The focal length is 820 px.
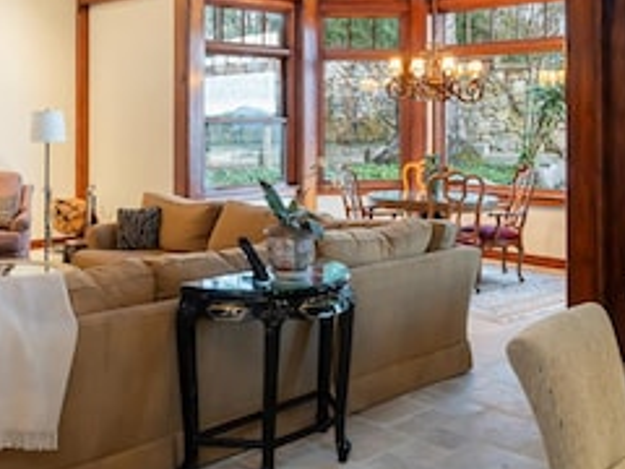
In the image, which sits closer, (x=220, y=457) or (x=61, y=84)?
(x=220, y=457)

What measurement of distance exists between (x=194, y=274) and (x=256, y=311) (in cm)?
37

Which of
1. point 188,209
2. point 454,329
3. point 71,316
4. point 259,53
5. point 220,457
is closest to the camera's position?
point 71,316

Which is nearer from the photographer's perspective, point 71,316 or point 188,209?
point 71,316

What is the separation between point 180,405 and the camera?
3373 mm

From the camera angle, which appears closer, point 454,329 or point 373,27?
point 454,329

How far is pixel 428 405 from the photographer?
14.2 feet

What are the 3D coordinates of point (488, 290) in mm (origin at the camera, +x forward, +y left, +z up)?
(7064, -1451, -434)

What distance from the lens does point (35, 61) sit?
850 centimetres

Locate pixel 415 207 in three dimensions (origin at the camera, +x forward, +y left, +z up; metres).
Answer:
(7.25, -0.88, 0.26)

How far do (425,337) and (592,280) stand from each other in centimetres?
107

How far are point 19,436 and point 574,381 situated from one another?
5.95 ft

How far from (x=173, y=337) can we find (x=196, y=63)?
4.79 metres

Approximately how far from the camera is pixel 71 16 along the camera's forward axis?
8.72 meters

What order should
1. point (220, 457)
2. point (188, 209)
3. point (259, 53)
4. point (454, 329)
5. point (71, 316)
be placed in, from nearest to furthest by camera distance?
point (71, 316), point (220, 457), point (454, 329), point (188, 209), point (259, 53)

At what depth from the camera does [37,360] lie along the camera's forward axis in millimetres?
2796

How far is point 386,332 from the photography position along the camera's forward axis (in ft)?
14.1

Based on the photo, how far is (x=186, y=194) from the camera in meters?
7.71

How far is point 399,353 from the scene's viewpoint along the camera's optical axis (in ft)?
14.5

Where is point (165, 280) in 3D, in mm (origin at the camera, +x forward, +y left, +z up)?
(3355, 603, -174)

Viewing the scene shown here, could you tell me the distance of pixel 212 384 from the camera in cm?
348

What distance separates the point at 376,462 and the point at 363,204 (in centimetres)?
513

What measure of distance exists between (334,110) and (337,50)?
2.19ft
